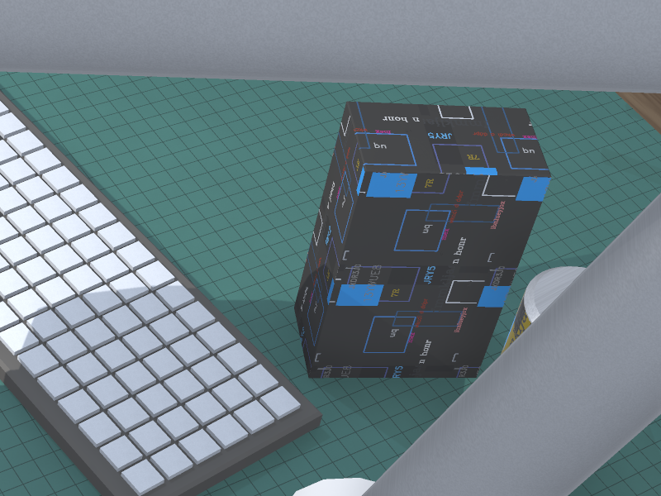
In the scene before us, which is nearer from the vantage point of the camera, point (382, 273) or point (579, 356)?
point (579, 356)

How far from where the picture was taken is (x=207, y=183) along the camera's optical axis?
42.70 inches

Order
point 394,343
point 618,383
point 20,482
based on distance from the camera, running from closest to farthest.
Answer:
point 618,383 < point 20,482 < point 394,343

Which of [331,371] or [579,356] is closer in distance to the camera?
[579,356]

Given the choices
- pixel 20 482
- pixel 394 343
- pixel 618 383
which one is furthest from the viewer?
pixel 394 343

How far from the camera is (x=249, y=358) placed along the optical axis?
3.153ft

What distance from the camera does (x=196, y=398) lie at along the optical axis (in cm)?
93.2

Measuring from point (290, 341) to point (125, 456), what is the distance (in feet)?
0.48

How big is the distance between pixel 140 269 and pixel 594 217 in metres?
0.32

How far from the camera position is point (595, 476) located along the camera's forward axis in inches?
38.18

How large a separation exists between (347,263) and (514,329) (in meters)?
0.10

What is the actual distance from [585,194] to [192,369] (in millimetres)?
335

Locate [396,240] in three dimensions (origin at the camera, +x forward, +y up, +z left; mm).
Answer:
(912, 4, -35)

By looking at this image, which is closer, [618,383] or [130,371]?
[618,383]

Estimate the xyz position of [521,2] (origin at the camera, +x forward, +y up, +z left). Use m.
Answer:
(0.506, 0.073, -0.057)

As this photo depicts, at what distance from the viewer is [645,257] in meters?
0.57

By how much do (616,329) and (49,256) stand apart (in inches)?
19.01

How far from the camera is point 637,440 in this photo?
996 mm

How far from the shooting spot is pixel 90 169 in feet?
3.52

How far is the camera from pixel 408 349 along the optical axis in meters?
0.98

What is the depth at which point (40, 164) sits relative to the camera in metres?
1.04

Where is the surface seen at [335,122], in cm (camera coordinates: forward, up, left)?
(115.2, 8.4, -0.4)

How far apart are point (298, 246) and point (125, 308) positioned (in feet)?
0.45
